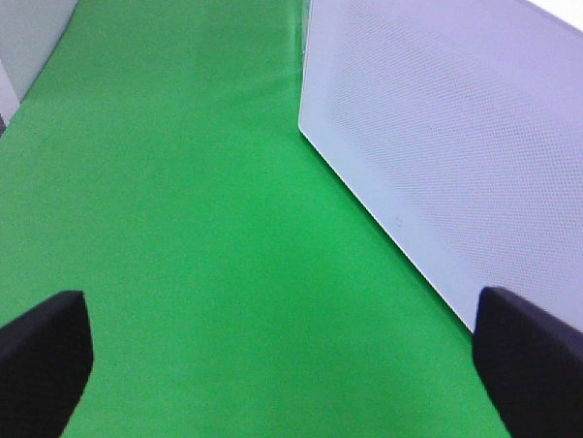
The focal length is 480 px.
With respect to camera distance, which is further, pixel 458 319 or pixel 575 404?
pixel 458 319

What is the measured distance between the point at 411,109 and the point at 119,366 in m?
0.293

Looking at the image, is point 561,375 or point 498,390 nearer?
point 561,375

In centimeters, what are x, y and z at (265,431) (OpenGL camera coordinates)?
(-1.8, -14.8, -34.2)

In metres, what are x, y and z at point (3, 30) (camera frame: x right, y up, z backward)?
(-0.326, 0.213, -0.533)

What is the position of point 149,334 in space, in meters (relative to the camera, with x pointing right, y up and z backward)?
(-0.113, -0.092, -0.384)

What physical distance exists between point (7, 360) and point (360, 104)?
0.369 meters

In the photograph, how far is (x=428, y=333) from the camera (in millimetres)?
394

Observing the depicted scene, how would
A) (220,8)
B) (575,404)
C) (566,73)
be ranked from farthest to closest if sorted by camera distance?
(220,8) → (566,73) → (575,404)

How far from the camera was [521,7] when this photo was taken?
0.830 feet

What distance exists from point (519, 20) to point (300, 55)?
1.384 ft

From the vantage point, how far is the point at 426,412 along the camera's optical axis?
13.99 inches

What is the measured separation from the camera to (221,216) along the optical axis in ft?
1.522

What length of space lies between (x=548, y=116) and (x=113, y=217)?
0.371m

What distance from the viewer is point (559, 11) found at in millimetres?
240

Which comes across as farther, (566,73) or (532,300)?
(532,300)

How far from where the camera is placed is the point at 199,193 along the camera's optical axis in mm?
482

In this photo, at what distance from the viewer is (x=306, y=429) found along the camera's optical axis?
344 mm

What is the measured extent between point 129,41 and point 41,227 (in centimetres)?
32.9

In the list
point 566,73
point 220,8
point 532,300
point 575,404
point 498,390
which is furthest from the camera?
point 220,8

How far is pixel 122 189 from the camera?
482mm

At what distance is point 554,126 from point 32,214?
43.8 cm

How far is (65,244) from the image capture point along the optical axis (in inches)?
17.18
